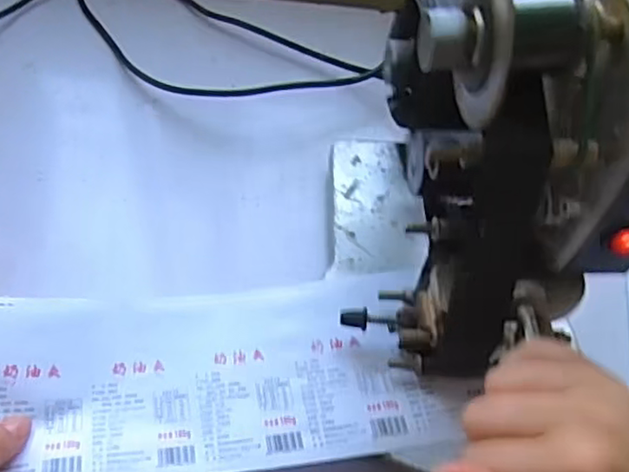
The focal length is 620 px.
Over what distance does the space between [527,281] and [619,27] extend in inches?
4.65

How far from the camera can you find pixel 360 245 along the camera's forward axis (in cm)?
43.0

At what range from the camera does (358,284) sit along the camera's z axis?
409 mm

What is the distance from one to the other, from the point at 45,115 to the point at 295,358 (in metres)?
0.311

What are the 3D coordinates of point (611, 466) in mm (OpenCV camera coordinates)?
(112, 88, 246)

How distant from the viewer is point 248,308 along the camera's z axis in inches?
15.36

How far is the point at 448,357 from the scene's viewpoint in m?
0.335

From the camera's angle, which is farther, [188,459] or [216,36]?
[216,36]

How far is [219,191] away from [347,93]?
147mm

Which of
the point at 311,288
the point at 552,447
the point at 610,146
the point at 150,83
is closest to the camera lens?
the point at 552,447

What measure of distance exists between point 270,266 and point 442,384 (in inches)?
5.73

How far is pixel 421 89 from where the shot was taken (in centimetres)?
39.5

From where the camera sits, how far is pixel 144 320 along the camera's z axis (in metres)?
0.376

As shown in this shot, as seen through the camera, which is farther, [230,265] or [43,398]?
[230,265]

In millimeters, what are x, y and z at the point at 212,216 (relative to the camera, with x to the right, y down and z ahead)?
(-77, -14, 466)

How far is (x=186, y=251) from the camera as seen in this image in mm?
440

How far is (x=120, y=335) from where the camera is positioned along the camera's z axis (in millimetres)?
363

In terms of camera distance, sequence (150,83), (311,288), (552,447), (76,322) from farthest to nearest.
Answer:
(150,83), (311,288), (76,322), (552,447)

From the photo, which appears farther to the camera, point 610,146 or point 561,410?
point 610,146

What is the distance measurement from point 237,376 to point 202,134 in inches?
9.27

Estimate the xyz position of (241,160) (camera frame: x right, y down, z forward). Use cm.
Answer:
(-5.9, -5.9, 50.1)

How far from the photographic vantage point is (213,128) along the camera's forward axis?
0.522 meters

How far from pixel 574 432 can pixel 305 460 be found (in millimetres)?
140
